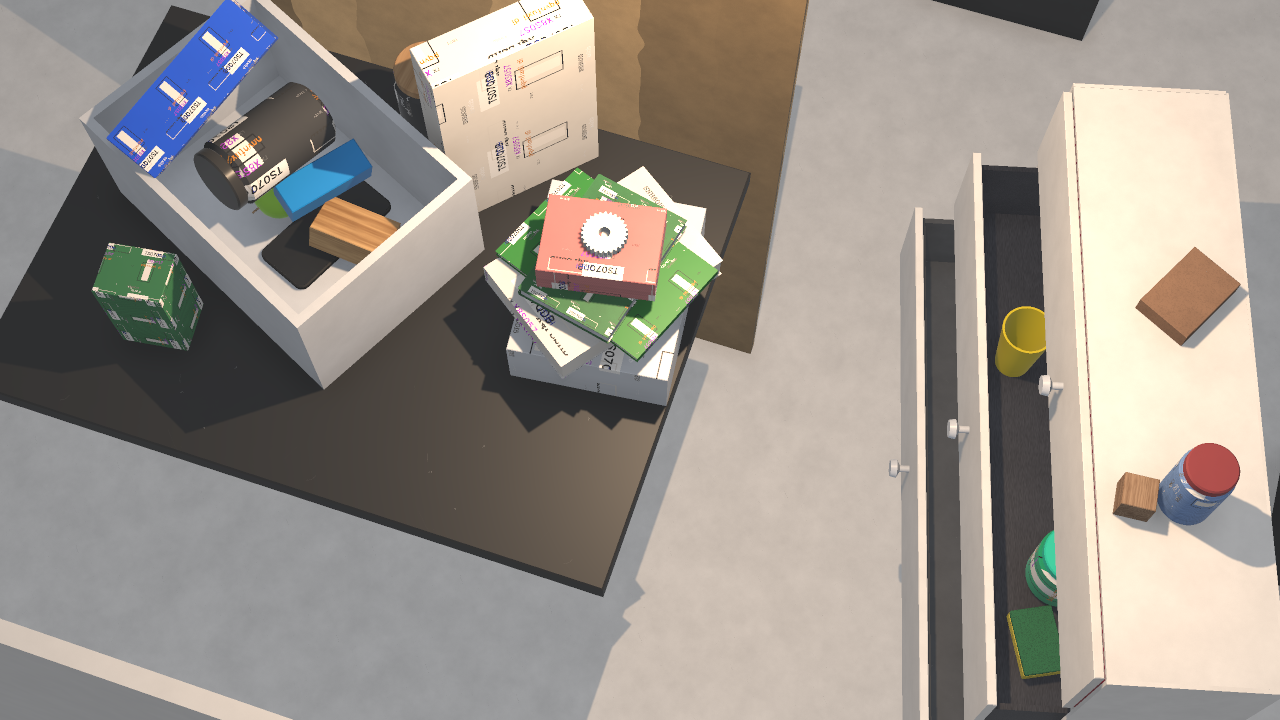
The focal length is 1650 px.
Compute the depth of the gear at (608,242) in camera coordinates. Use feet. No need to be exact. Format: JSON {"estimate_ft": 6}
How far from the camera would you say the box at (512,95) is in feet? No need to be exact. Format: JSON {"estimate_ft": 6}
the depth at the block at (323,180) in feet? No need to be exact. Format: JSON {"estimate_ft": 6}
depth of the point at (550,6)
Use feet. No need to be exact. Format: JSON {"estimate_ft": 6}
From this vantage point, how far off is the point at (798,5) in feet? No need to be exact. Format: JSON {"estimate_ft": 7}
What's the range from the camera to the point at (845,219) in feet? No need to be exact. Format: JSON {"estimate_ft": 10}
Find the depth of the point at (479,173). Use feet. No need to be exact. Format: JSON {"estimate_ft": 6}
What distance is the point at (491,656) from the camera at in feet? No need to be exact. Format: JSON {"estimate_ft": 9}
